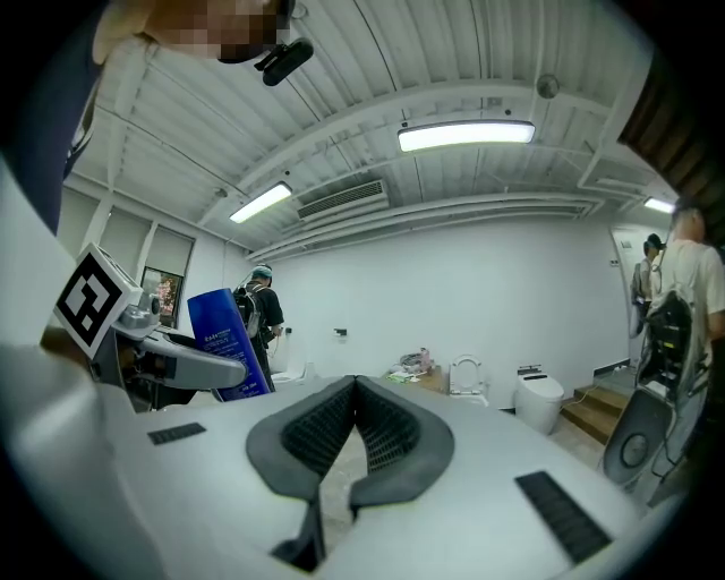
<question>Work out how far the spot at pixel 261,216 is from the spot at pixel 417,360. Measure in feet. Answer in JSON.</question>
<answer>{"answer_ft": 10.2}</answer>
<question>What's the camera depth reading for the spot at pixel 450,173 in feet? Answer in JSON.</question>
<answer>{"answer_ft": 5.5}</answer>
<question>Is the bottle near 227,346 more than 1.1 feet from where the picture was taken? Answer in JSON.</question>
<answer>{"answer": false}</answer>
